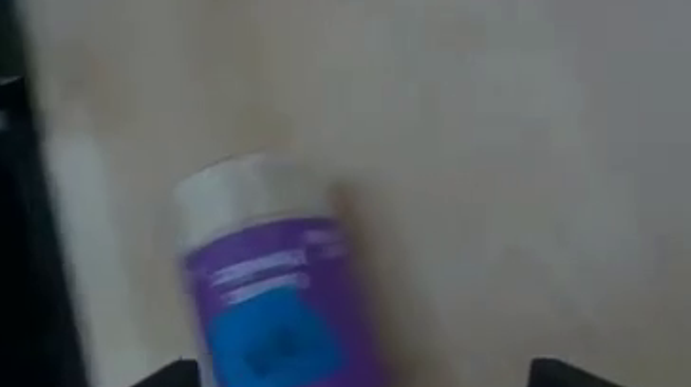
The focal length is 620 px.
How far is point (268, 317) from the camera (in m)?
0.154
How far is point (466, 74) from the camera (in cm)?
17.3
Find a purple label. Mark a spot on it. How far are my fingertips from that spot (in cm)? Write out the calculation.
Where the fingertips would meet: at (369, 379), depth ≈ 10.9 cm
Purple label: at (289, 338), depth ≈ 15.2 cm
Forward = object depth − fingertip depth = 15.2 − 10.9 = 4.3 cm
Right of the fingertips ≈ -1.5 cm
Down from the fingertips ≈ -0.3 cm
Total distance = √(forward² + right² + down²) = √(4.3² + (-1.5)² + (-0.3)²) = 4.6 cm
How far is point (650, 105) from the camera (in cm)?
14.9
